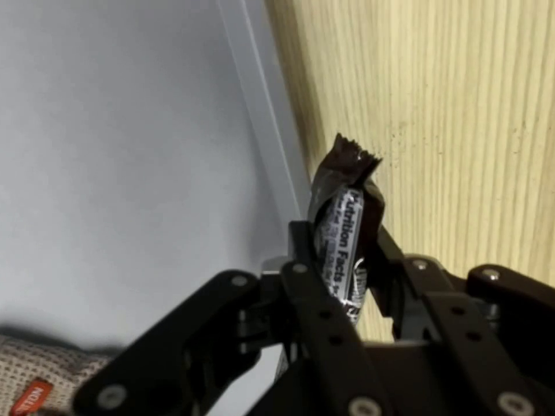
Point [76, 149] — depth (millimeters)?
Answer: 212mm
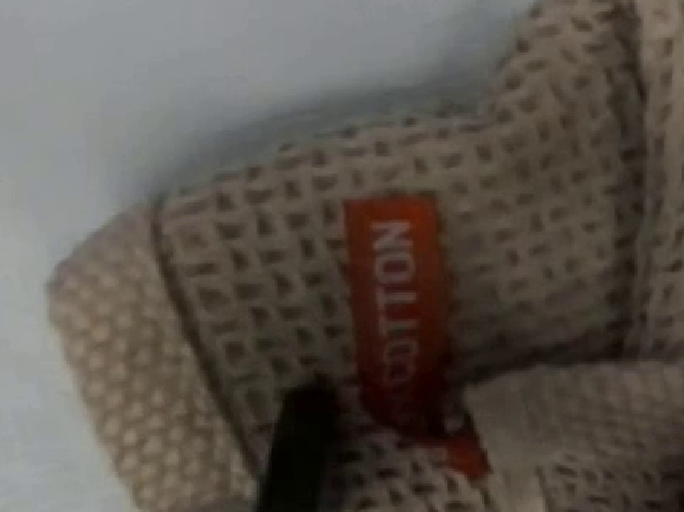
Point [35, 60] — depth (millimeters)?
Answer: 171mm
